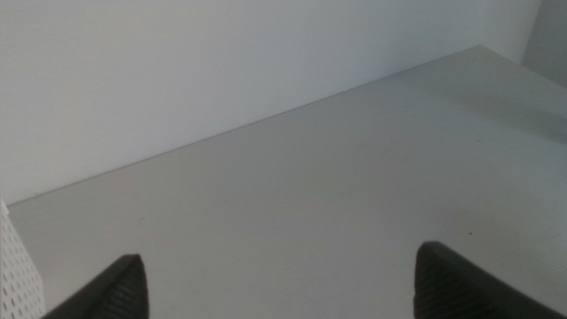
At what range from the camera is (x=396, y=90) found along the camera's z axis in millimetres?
777

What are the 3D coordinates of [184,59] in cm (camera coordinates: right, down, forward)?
(-13.6, -13.7, 60.7)

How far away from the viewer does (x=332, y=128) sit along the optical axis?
0.708 m

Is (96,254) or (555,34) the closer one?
(96,254)

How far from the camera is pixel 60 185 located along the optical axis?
2.069 ft

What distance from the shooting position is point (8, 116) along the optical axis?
54.0 cm

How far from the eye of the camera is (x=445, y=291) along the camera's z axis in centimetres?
10.1

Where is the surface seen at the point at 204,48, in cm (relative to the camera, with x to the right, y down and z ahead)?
(-10.8, -15.3, 61.2)

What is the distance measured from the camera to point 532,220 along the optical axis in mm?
546

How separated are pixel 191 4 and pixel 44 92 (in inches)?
8.36

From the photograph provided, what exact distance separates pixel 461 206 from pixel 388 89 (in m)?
0.282

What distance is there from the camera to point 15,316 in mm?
363

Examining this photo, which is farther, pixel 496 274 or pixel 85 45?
pixel 85 45

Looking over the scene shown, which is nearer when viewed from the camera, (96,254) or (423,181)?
(96,254)

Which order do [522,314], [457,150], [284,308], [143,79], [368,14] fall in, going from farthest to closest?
[368,14] > [457,150] > [143,79] > [284,308] > [522,314]

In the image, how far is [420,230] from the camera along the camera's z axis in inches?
21.39

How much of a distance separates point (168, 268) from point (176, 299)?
46mm

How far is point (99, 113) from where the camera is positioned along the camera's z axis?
59.4 cm

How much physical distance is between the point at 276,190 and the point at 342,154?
0.390ft

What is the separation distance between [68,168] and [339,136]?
39.8 cm

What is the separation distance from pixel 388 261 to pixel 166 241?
269mm

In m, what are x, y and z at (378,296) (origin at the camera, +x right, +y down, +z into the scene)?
(0.101, 0.147, 0.477)

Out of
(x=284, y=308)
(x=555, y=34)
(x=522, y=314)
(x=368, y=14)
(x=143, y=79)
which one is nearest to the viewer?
(x=522, y=314)
